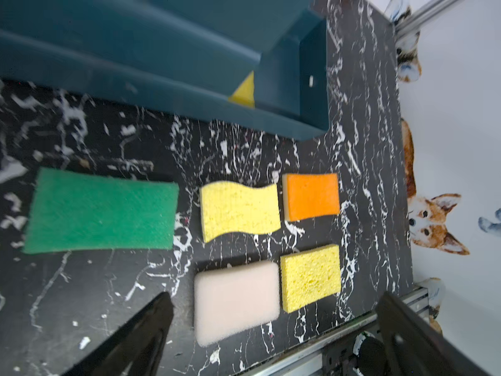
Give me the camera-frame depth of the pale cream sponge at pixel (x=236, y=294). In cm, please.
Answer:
In this image, the depth of the pale cream sponge at pixel (x=236, y=294) is roughly 26.6 cm.
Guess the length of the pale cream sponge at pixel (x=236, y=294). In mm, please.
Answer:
The maximum extent of the pale cream sponge at pixel (x=236, y=294) is roughly 111 mm.
